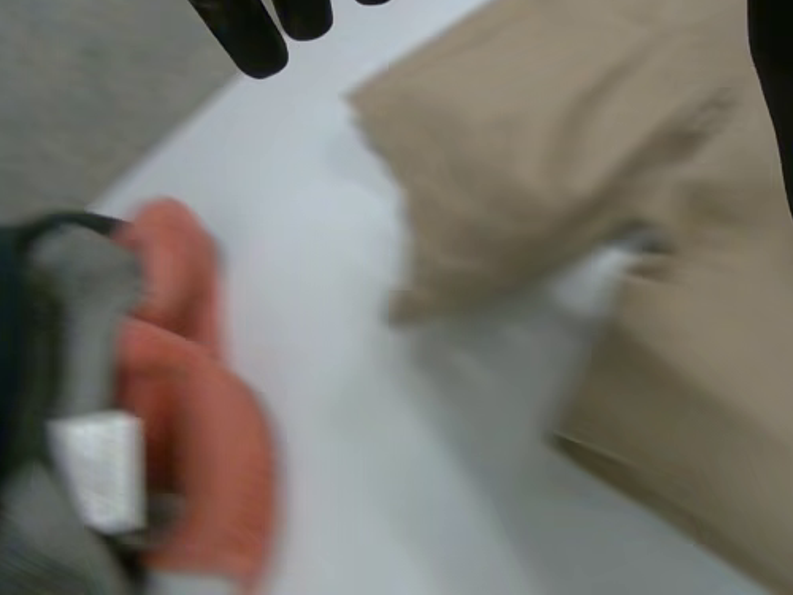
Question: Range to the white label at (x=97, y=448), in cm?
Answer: 26.5 centimeters

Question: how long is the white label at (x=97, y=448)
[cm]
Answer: 5.0 centimeters

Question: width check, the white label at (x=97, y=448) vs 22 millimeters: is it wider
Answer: yes

